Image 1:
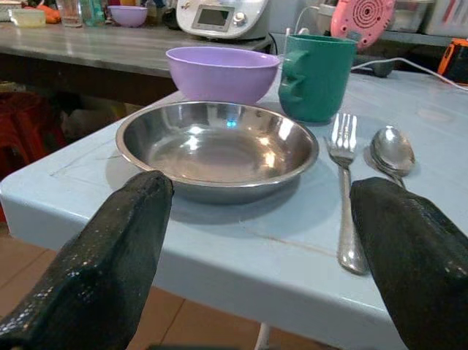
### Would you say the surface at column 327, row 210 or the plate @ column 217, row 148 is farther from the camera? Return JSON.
{"result": "plate @ column 217, row 148"}

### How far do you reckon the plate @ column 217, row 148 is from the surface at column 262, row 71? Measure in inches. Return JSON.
{"result_in": 4.3}

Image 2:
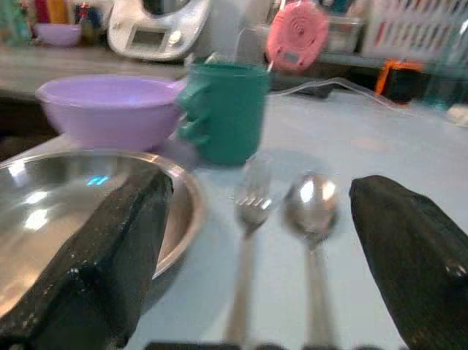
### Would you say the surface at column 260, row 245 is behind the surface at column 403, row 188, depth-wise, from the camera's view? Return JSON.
{"result": true}

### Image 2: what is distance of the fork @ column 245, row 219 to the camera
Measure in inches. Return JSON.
{"result_in": 8.9}

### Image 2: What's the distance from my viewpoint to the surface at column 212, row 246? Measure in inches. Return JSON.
{"result_in": 7.8}

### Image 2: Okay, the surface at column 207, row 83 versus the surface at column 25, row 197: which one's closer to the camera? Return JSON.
{"result": "surface at column 25, row 197"}

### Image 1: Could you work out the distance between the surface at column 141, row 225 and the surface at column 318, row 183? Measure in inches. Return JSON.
{"result_in": 7.4}

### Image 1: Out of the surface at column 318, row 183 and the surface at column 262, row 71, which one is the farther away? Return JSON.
{"result": "surface at column 262, row 71"}

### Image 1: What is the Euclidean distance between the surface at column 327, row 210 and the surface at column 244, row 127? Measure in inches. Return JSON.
{"result_in": 5.0}

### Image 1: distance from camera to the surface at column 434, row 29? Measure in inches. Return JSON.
{"result_in": 27.4}

